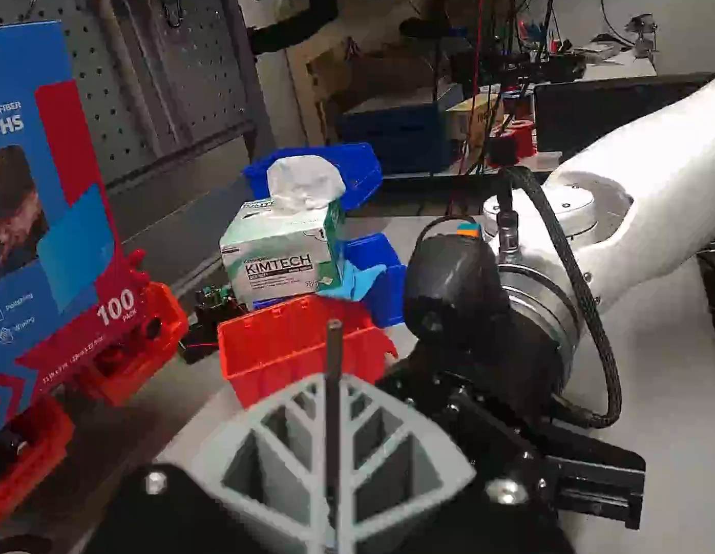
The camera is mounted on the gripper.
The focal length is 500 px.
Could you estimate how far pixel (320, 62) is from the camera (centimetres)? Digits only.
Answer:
108.5
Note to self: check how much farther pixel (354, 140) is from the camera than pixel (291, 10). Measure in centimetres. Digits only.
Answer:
21.3
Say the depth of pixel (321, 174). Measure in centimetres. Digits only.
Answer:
53.1
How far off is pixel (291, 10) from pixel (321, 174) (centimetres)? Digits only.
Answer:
47.9
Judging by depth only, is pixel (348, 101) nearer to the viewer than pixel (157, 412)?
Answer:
no
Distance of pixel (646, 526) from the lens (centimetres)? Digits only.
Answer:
31.9
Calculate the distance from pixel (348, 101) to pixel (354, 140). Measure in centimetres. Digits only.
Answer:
19.7
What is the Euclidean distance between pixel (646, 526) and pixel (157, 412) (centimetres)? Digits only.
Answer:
46.2
